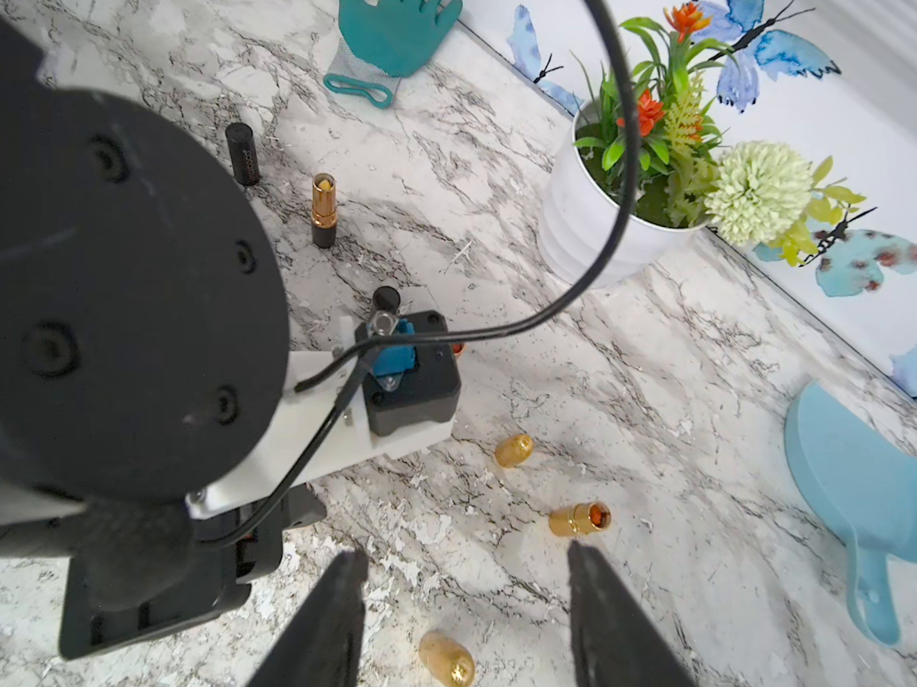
lateral delta fingertips to the plant pot seen at 578,215
[a] right 91 millimeters
[b] left 91 millimeters
a
Distance the end effector must still advance to draw level with the plant pot seen at 578,215?
[a] 400 millimeters
[b] 284 millimeters
b
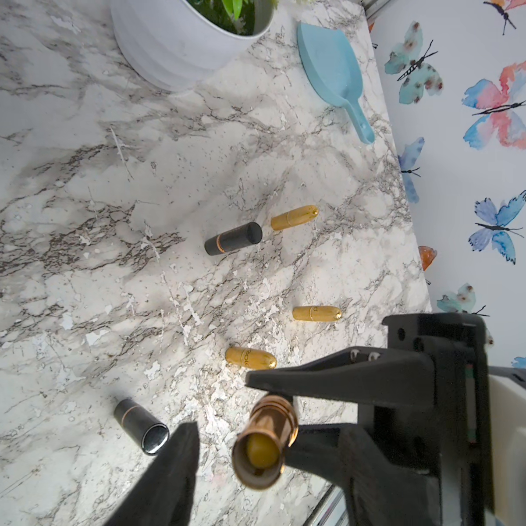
lateral delta fingertips to the gold-collared black lipstick tube seen at 244,236
[a] left 21 millimeters
[b] right 21 millimeters
a
Distance the end effector must still advance to draw level with the gold-collared black lipstick tube seen at 244,236?
[a] 194 millimeters
[b] 92 millimeters
a
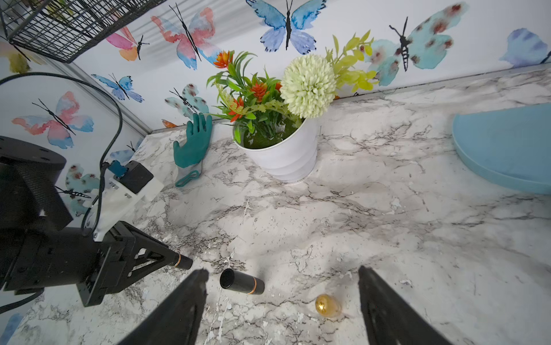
lateral delta fingertips to the plant pot seen at 287,159
Roughly is fine.
Right 14 millimeters
Distance the end effector must still advance to draw level with the largest wall butterfly seen at 289,25?
[a] 362 millimeters
[b] 166 millimeters
a
